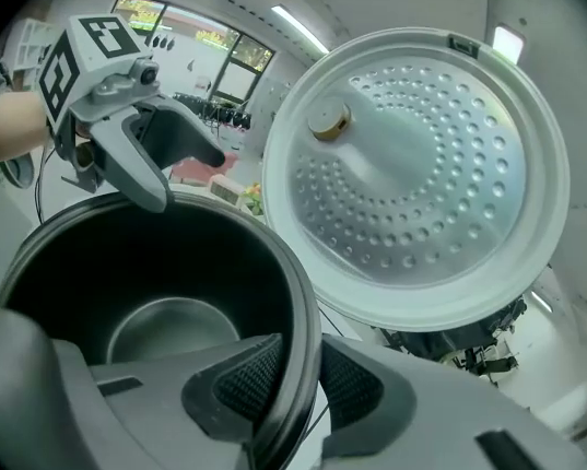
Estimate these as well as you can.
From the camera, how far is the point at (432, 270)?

Roughly 9.1 cm

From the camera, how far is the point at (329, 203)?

Roughly 14.7 cm

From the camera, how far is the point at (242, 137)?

Roughly 341.6 cm

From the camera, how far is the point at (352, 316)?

Roughly 11.2 cm

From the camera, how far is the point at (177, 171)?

Roughly 143.6 cm

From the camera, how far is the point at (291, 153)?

Roughly 17.4 cm

